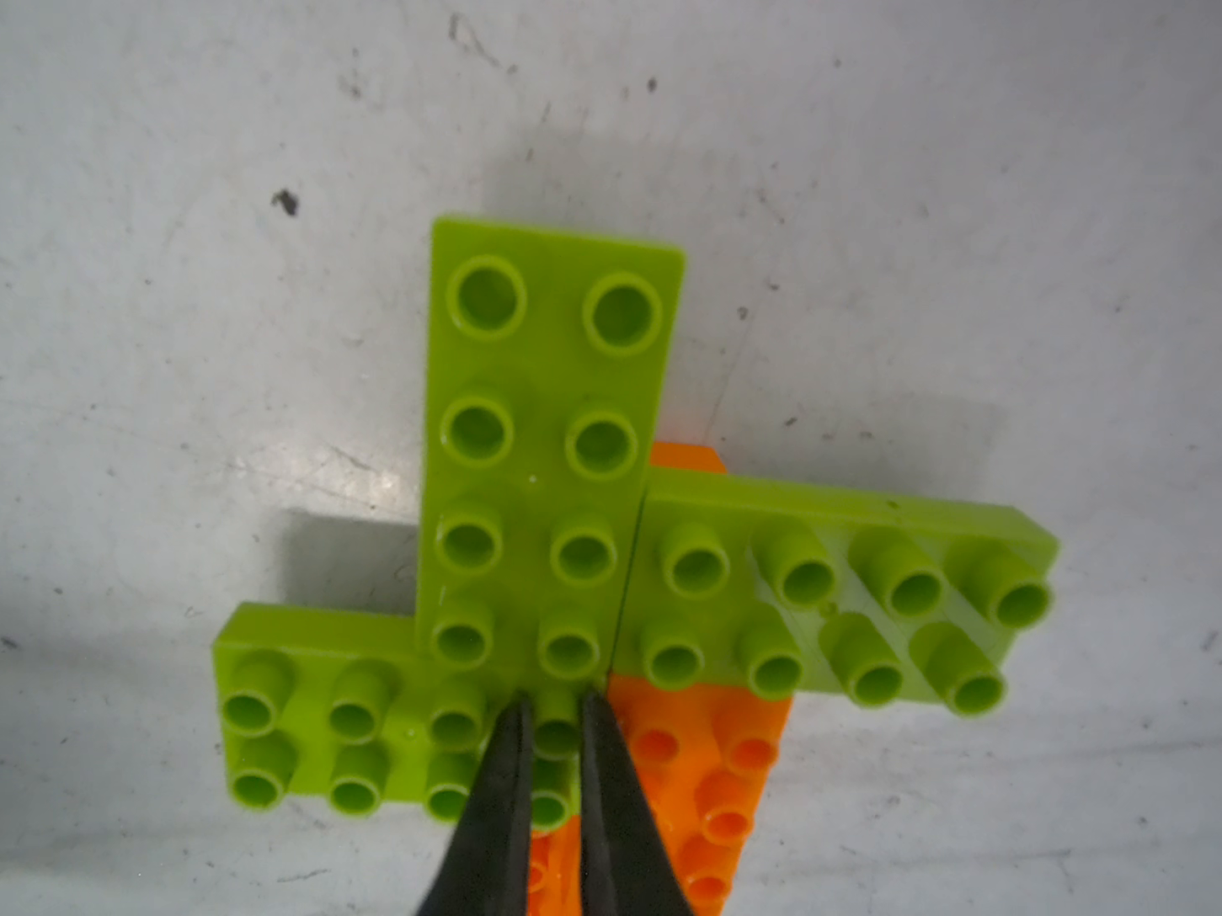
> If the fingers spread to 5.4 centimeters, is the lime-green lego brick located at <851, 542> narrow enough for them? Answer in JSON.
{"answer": true}
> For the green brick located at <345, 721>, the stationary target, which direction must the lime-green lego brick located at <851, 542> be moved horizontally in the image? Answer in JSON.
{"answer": "left"}
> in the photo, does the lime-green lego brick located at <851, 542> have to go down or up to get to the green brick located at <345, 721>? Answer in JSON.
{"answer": "down"}
